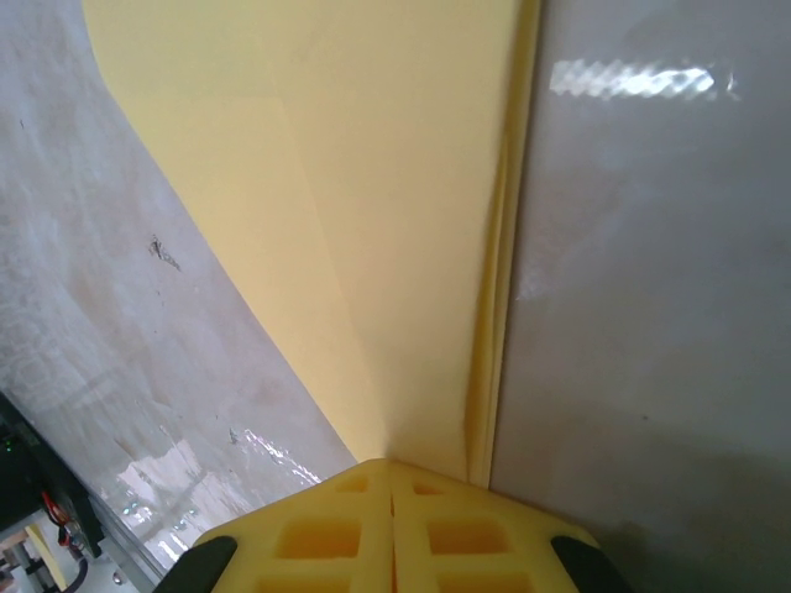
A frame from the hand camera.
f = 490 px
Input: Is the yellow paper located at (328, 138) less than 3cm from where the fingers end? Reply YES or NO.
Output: NO
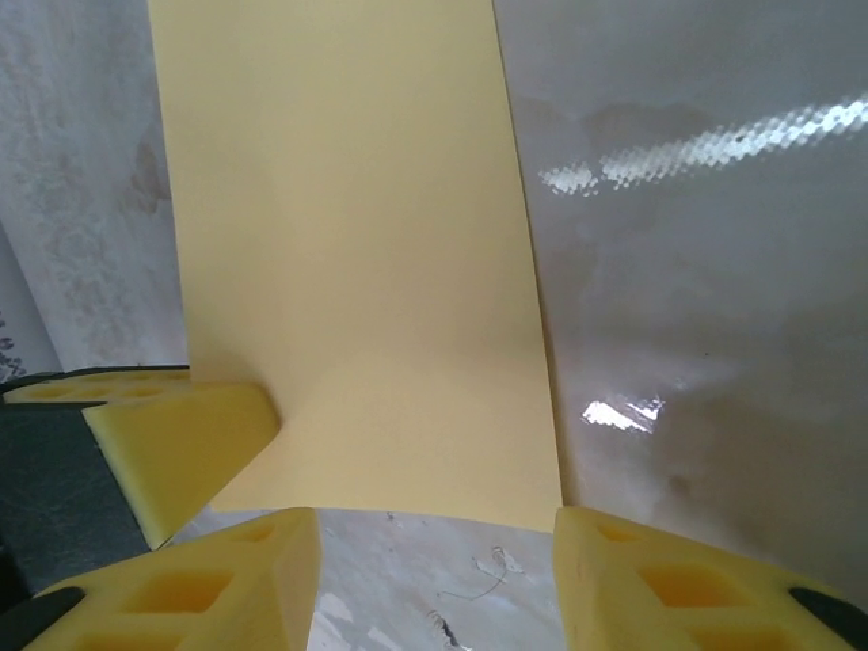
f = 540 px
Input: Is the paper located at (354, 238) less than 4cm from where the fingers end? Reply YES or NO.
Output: NO
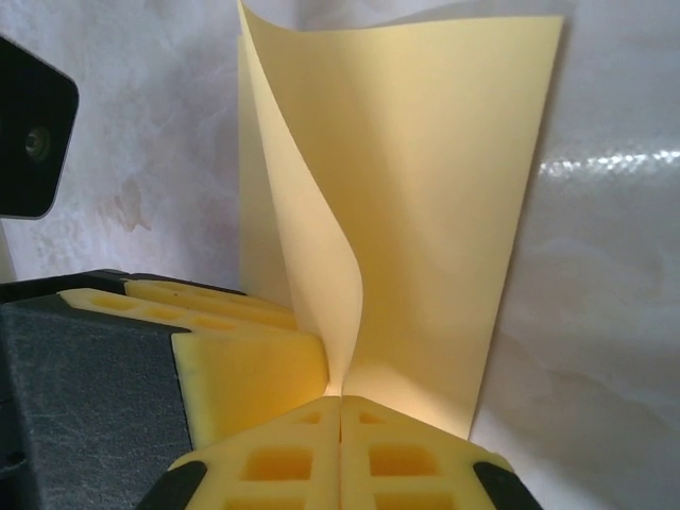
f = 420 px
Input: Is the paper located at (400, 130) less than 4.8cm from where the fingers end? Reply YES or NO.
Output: NO
